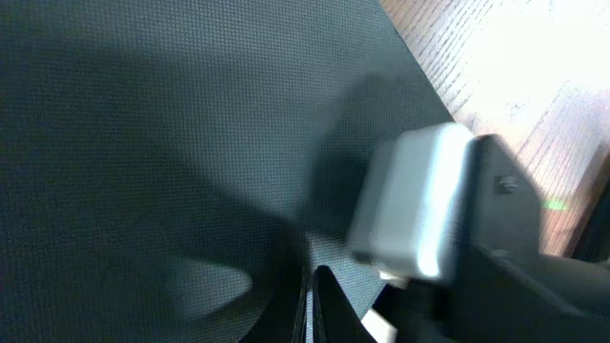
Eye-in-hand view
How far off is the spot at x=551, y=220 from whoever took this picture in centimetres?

29.9 cm or so.

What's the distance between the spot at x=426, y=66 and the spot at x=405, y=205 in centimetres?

About 17.2 cm.

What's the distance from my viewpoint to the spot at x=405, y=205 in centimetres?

Around 8.7 cm.

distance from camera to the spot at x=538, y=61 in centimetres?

Close to 27.8 cm.

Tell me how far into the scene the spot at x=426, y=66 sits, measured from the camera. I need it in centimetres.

22.4 cm.

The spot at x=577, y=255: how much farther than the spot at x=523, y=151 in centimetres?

4.5 cm more distance.

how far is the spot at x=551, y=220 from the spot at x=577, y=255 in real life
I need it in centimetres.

It comes to 6.4 cm.

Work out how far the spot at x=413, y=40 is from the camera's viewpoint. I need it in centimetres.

It's 21.8 cm away.

